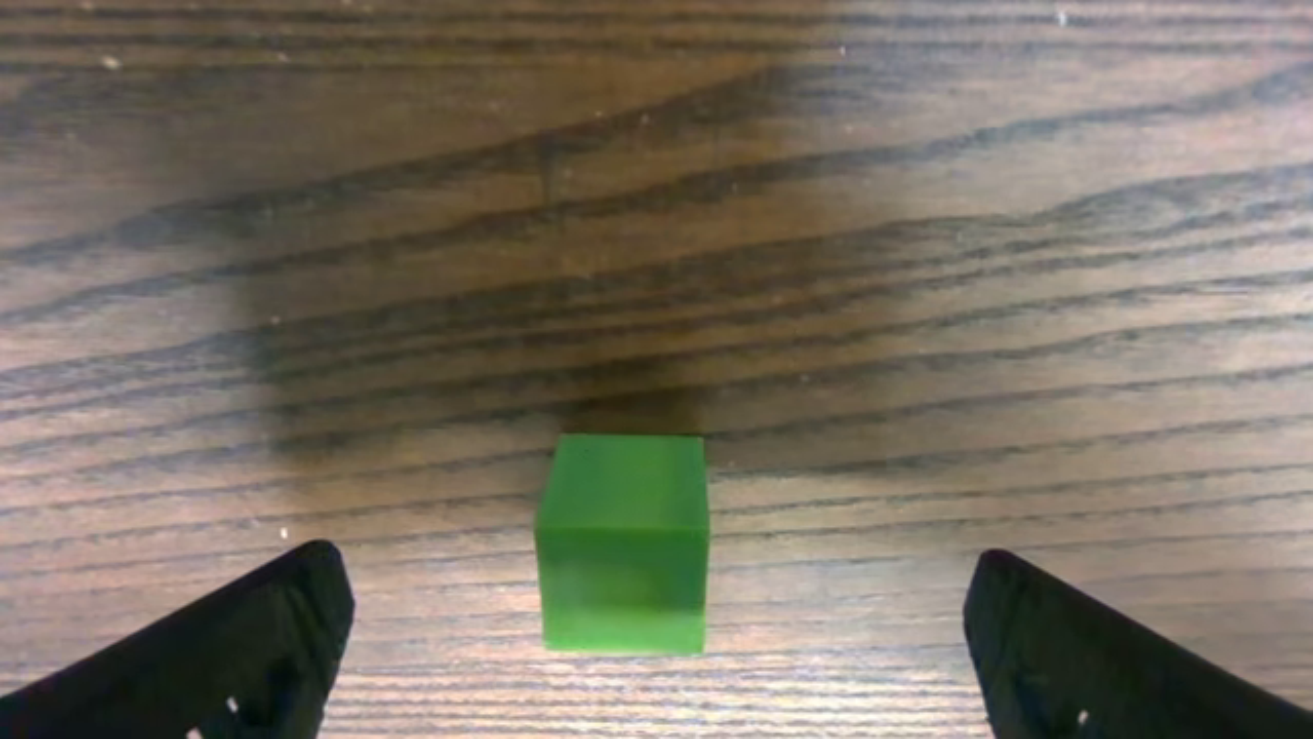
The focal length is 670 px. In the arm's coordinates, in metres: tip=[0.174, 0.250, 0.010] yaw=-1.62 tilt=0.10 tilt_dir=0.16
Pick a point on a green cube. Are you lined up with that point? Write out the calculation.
Green cube: at (622, 530)
Going straight down, the gripper lands at: (655, 582)
Error right in the image ≈ -0.005 m
Error up in the image ≈ 0.010 m
Image right, in the arm's axes = (cos(yaw), sin(yaw)) = (cos(-1.62), sin(-1.62)) = (-0.049, -0.999)
Image up, in the arm's axes = (-sin(yaw), cos(yaw)) = (0.999, -0.049)
Move = error right × image right + error up × image up = -0.005 × (-0.049, -0.999) + 0.010 × (0.999, -0.049) = (0.010, 0.005) m
New position = tip + move = (0.174, 0.250) + (0.010, 0.005) = (0.184, 0.255) m
Distance to move = √(0.010² + 0.005²) = 0.011 m
Lined up (within 0.02 m)? 0.011 < 0.02, so yes
